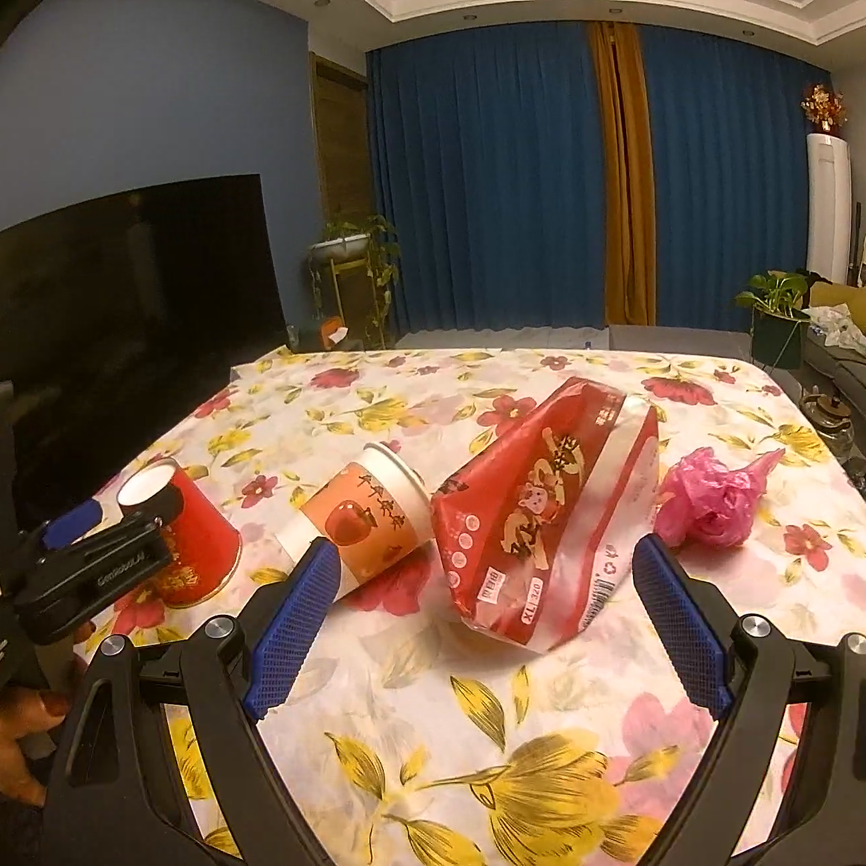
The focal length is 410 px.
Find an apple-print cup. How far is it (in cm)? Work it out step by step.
Position in the image: (374, 512)
Opposite edges: (325, 484), (397, 561)
Size in pixels = √((397 − 325)² + (561 − 484)²) = 105 px
True size ≈ 5.8 cm
Depth = focal length × true size / size in pixels = 410 × 5.8 / 105 = 22.6 cm
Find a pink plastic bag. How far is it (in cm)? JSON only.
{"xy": [707, 500], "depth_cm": 20.5}
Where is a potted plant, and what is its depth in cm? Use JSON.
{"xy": [777, 293], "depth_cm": 91.5}
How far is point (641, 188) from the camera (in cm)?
227.8
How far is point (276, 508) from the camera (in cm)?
29.4
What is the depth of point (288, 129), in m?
1.51
